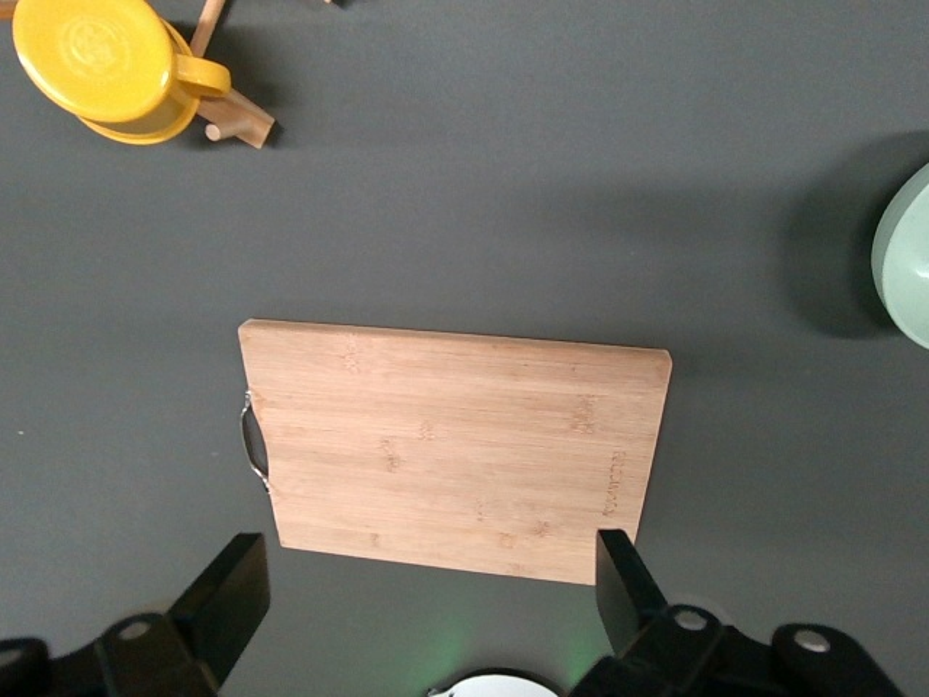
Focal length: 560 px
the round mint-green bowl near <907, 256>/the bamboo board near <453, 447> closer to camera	the round mint-green bowl
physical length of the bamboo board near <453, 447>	0.351 m
